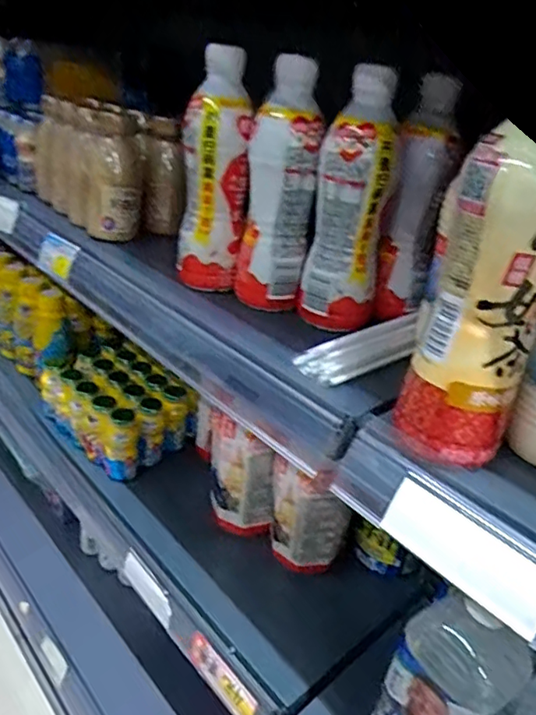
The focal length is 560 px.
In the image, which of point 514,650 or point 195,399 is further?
point 195,399

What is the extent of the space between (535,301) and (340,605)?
59.9cm

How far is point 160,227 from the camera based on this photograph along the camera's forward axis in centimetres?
65.4

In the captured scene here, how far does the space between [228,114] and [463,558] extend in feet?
1.21

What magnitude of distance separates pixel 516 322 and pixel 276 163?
0.25m

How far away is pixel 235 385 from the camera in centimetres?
56.1

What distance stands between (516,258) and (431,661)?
30.0 centimetres

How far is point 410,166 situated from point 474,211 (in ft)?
0.65

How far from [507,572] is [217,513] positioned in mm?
447

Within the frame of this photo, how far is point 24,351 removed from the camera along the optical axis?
0.93 metres

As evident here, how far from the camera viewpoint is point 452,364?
306 mm

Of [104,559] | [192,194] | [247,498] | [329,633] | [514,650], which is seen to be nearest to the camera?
[514,650]

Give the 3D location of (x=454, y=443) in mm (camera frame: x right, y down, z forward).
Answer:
(107, 49, 322)

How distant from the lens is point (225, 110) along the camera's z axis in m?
0.46

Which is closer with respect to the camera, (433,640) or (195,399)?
(433,640)

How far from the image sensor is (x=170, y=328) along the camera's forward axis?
0.54 metres

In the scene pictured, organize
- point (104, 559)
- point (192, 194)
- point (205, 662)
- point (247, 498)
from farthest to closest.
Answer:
point (104, 559) → point (247, 498) → point (205, 662) → point (192, 194)

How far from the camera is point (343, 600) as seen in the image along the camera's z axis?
0.76 meters

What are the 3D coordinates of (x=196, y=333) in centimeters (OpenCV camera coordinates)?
(-7.0, -2.3, 55.1)

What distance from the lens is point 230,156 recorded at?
478 millimetres

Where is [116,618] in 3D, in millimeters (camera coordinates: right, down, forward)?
(-265, 458, 984)

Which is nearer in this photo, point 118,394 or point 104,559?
point 118,394

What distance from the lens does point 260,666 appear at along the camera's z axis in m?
0.77
